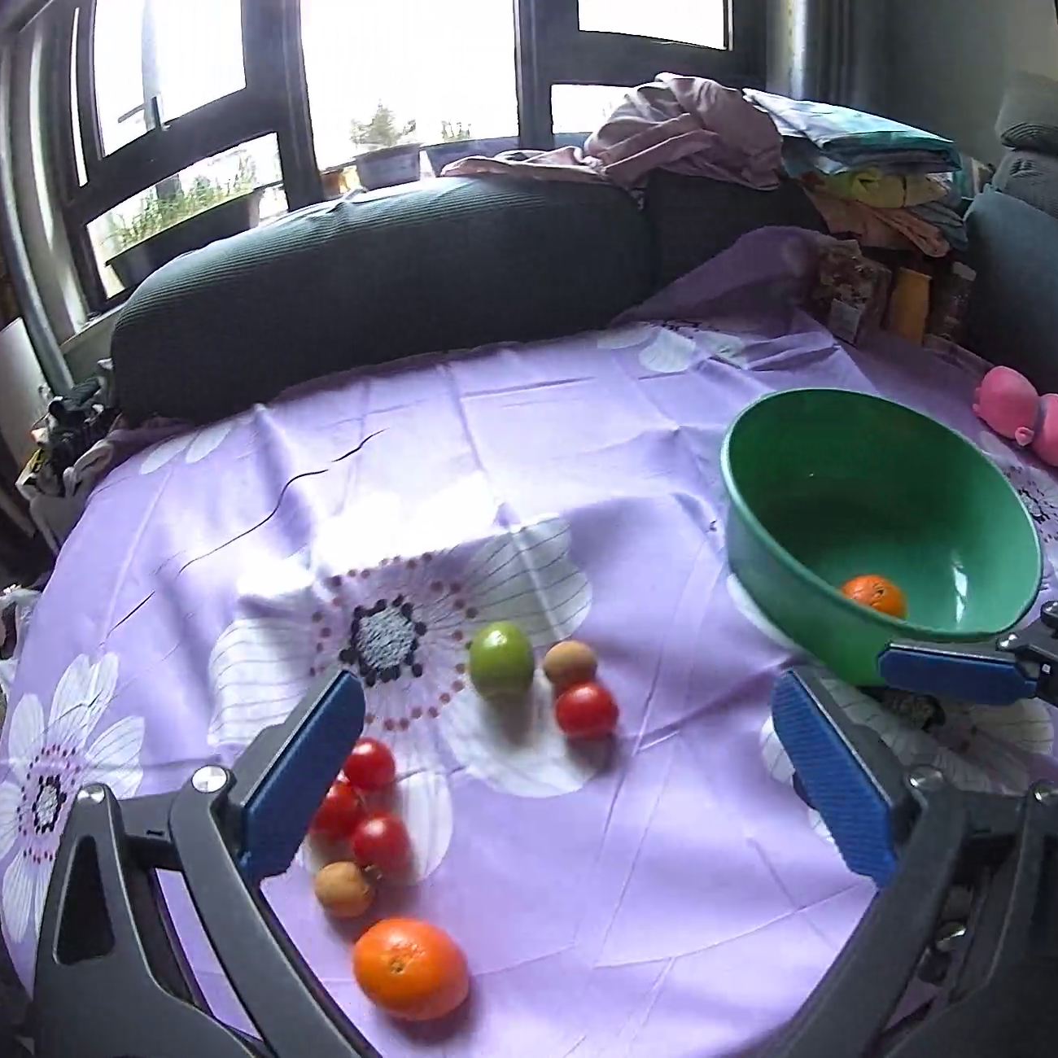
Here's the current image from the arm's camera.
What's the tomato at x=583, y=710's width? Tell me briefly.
The width across the tomato at x=583, y=710 works out to 28 mm.
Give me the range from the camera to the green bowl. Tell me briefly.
The camera is separated from the green bowl by 320 mm.
